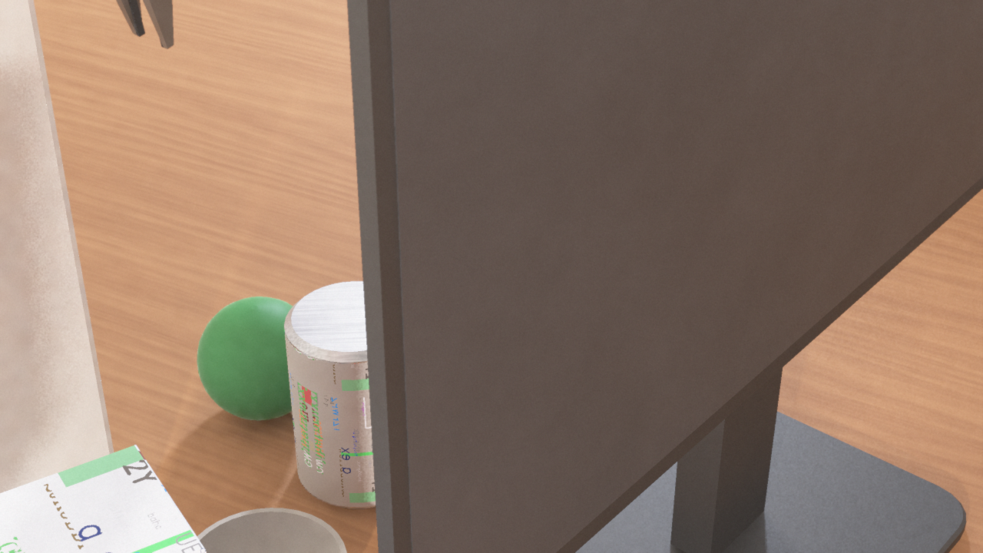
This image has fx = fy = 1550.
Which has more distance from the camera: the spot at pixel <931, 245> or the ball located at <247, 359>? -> The spot at pixel <931, 245>
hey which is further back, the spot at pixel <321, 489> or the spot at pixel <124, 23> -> The spot at pixel <124, 23>
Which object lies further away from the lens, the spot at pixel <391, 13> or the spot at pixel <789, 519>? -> The spot at pixel <789, 519>
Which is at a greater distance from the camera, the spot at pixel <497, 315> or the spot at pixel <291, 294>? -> The spot at pixel <291, 294>
